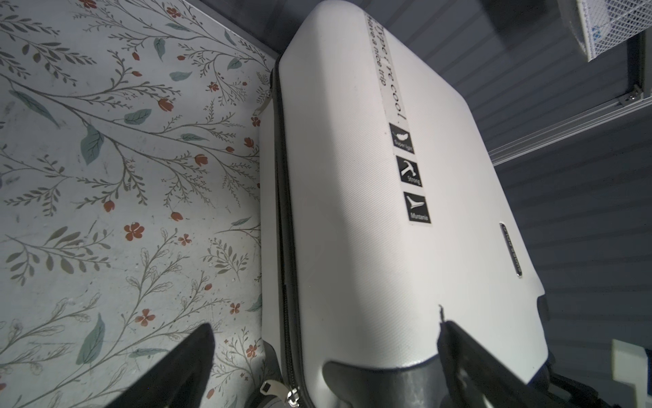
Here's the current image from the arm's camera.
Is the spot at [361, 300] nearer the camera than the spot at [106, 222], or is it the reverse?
spot at [361, 300]
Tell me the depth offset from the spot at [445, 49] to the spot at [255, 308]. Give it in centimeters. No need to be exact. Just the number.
-18
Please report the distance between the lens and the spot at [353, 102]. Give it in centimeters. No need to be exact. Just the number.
17
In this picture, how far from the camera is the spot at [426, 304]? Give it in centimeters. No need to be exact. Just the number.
14
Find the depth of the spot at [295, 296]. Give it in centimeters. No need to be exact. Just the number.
18
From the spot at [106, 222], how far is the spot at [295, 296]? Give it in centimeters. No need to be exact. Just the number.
20
